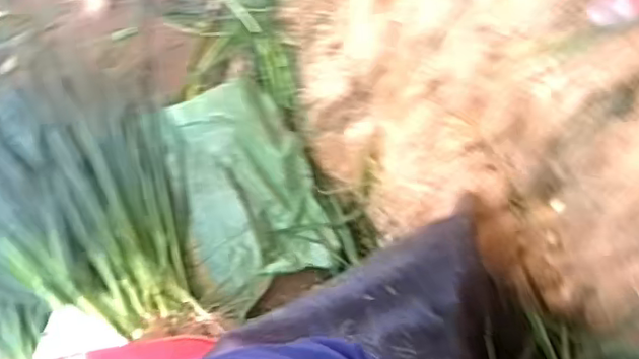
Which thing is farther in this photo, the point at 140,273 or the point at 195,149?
the point at 195,149

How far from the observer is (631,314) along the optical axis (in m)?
0.743

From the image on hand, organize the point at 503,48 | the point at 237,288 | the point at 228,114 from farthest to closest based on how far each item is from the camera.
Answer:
the point at 228,114, the point at 237,288, the point at 503,48

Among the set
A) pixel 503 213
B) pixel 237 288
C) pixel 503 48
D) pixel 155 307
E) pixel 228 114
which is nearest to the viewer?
pixel 503 48

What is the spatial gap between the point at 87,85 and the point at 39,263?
0.437 m

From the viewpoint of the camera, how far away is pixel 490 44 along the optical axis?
80.0 cm

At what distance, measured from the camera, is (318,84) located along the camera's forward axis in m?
1.213

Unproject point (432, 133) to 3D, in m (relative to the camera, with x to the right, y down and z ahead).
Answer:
(0.175, -0.071, 0.972)

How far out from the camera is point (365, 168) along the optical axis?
1.133 m

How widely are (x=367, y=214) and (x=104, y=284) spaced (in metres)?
0.481

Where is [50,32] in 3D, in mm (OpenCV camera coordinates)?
(-624, -340, 1457)

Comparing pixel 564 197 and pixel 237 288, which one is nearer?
pixel 564 197

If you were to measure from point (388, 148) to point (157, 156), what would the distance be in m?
0.495

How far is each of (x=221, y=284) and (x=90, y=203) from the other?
282mm

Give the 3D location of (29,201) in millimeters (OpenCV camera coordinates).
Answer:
(-520, 39, 1128)

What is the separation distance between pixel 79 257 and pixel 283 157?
0.413m

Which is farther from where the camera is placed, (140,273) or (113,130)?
(113,130)

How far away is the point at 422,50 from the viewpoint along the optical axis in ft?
3.081

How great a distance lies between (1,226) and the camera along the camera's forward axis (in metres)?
1.104

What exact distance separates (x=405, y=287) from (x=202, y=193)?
0.700 meters

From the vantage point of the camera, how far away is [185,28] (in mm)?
1443

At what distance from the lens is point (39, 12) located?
4.861 ft

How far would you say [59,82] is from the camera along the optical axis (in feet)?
4.515
